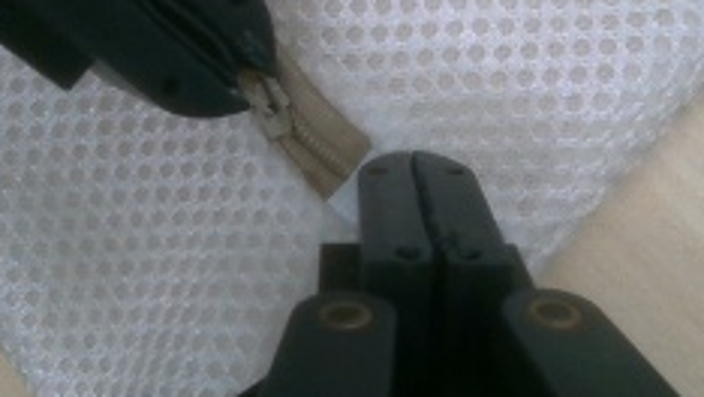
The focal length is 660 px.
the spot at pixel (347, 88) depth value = 5 inches.
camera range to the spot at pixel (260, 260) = 4 inches.
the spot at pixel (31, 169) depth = 5 inches.
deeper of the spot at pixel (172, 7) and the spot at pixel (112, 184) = The spot at pixel (112, 184).
